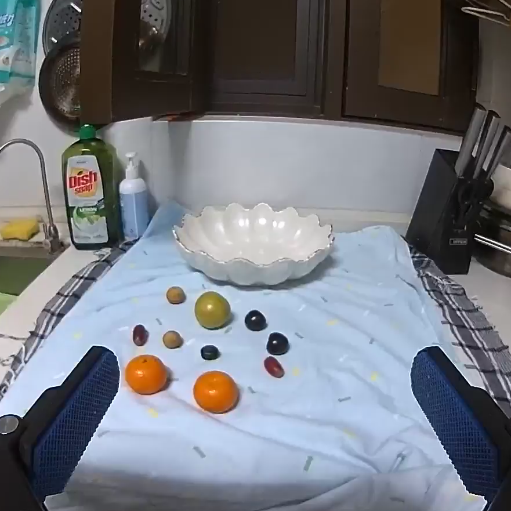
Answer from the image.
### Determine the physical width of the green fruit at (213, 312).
The green fruit at (213, 312): about 4.6 cm.

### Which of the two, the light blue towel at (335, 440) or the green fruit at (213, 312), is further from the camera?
the green fruit

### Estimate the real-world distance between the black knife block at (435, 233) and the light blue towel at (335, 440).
Roughly 48.2 cm in a straight line.

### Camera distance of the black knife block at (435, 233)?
The depth is 64.0 cm.

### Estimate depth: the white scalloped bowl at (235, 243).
70.7 cm from the camera.

